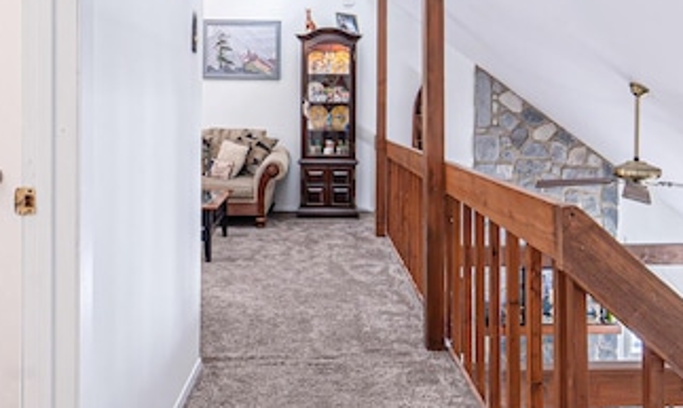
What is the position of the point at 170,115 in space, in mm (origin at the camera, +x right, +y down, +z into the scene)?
(-598, -311, 2217)

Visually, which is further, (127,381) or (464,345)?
(464,345)

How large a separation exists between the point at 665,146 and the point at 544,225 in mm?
3569

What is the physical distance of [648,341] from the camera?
4.63ft

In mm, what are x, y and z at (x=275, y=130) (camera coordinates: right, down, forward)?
(-698, -786, 6760)

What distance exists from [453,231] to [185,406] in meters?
1.32

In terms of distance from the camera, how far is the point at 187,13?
2456mm

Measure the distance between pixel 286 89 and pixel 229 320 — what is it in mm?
3897

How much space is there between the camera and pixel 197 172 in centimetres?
274

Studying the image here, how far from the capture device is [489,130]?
273 inches

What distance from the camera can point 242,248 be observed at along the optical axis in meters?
4.92

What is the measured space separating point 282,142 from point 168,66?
461 centimetres

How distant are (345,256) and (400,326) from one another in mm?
1528

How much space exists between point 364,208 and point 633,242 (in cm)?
294

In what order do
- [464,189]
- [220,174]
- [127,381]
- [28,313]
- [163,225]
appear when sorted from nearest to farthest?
[28,313], [127,381], [163,225], [464,189], [220,174]

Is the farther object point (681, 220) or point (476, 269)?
point (681, 220)

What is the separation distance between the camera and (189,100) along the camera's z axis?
2528mm

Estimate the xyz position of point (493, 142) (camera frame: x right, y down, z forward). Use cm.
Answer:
(163, -67, 696)

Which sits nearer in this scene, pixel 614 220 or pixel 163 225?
pixel 163 225

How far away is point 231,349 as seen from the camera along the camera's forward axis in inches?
115

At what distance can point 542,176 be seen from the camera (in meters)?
7.01

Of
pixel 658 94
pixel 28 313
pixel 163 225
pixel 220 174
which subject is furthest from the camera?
pixel 220 174

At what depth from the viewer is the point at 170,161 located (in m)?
2.23
